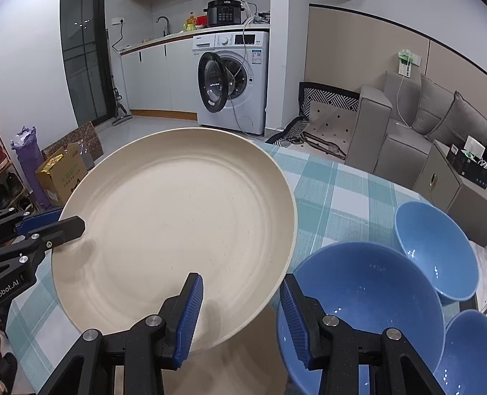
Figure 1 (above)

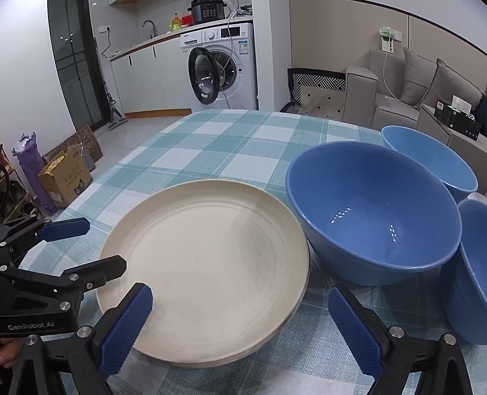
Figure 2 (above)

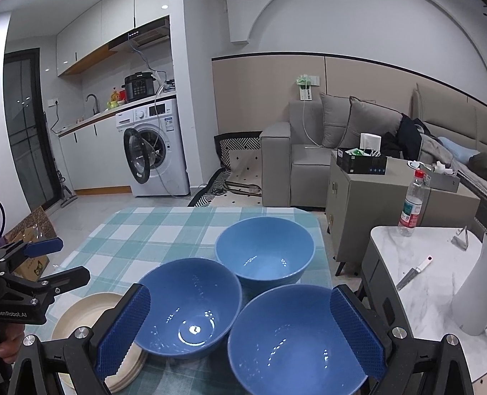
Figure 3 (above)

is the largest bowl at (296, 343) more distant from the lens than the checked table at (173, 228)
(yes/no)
No.
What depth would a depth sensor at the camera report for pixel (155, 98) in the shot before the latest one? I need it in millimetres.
2075
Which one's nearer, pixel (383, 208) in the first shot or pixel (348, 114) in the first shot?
pixel (383, 208) in the first shot
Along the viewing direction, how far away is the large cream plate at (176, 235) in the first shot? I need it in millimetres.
181
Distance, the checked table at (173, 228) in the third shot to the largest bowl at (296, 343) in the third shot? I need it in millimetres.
445
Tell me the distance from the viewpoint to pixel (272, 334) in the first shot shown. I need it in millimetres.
187
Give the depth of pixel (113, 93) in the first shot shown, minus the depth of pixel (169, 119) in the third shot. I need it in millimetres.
486
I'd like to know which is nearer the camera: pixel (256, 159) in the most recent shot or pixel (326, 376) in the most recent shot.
pixel (326, 376) in the most recent shot
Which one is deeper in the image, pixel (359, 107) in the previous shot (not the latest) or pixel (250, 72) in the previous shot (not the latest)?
pixel (250, 72) in the previous shot (not the latest)
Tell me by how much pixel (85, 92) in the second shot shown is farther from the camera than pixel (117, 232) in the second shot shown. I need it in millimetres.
1624
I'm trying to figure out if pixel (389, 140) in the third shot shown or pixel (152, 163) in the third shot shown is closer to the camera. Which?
pixel (389, 140) in the third shot shown
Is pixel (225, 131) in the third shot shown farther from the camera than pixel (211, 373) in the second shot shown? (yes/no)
Yes.
